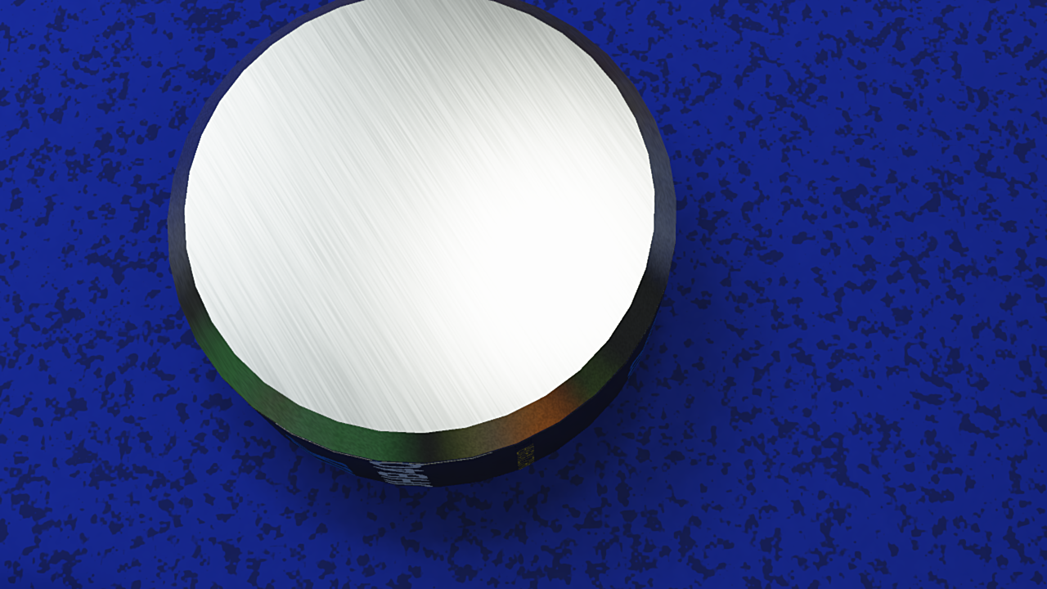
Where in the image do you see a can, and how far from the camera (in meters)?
(424, 235), 0.205 meters

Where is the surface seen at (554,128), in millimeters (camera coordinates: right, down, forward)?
(5, -28, 210)

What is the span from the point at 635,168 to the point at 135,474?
0.106 m

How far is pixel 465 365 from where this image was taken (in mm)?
199

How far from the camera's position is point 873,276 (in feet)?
0.783

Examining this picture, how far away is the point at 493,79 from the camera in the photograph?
21.3 cm

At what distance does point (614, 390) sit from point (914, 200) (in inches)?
2.88

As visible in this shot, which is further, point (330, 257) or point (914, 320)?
point (914, 320)

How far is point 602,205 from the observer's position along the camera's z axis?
20.6 centimetres

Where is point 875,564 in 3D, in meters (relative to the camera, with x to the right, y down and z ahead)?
(0.062, 0.048, 0.223)

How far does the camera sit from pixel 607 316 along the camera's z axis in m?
0.201

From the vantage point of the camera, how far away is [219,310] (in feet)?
0.662

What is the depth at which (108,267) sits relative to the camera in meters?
0.241

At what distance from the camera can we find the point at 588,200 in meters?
0.206

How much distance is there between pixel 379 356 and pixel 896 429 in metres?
0.097

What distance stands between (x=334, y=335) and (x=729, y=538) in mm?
80

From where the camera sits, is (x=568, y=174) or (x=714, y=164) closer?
(x=568, y=174)

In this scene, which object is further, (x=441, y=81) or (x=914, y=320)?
(x=914, y=320)
